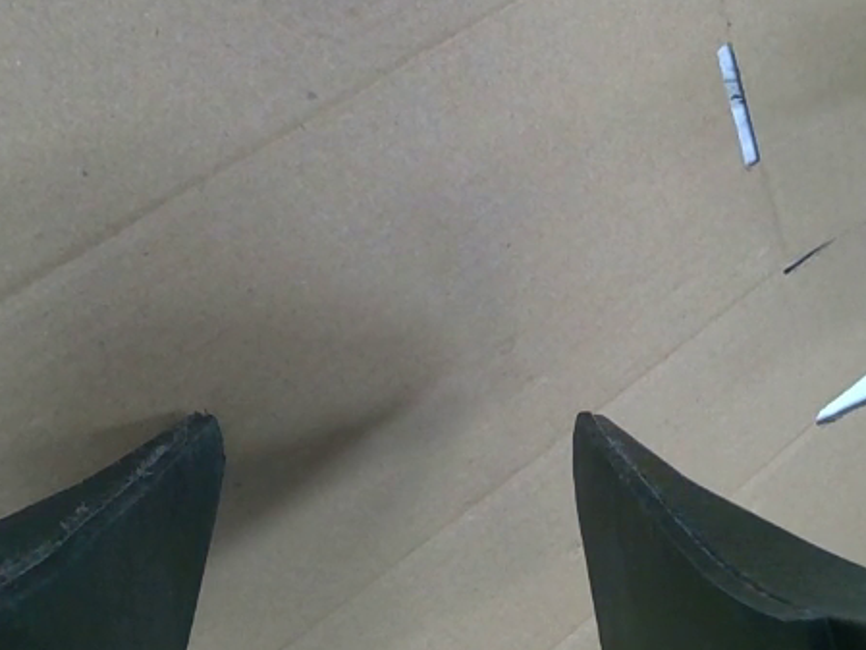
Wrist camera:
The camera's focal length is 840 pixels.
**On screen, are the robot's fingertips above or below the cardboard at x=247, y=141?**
below

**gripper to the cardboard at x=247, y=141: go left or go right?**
left

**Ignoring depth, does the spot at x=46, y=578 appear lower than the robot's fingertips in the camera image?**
yes

